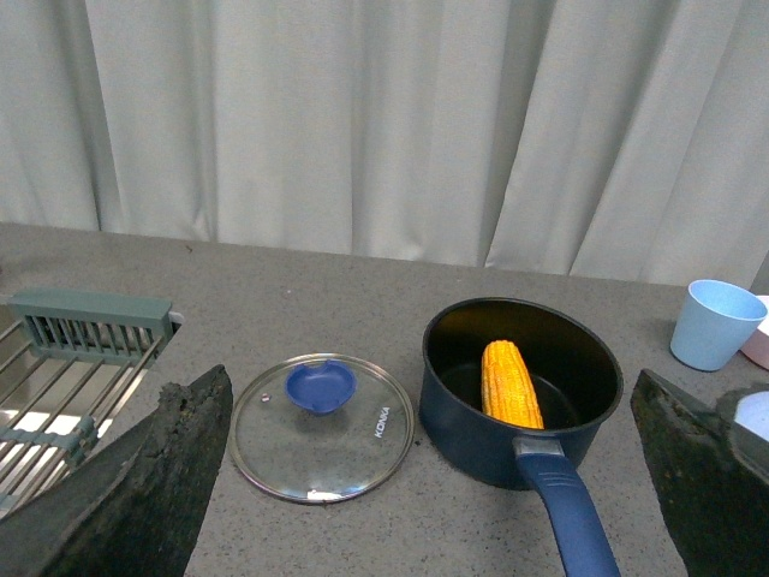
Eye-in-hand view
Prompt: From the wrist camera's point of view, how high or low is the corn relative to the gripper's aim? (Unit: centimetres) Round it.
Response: down: 21 centimetres

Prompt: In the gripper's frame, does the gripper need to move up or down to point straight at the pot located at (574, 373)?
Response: down

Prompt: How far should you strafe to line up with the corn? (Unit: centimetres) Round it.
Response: right: 10 centimetres

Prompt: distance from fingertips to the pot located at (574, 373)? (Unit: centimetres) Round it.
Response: 41 centimetres

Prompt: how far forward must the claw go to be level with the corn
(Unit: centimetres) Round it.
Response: 23 centimetres

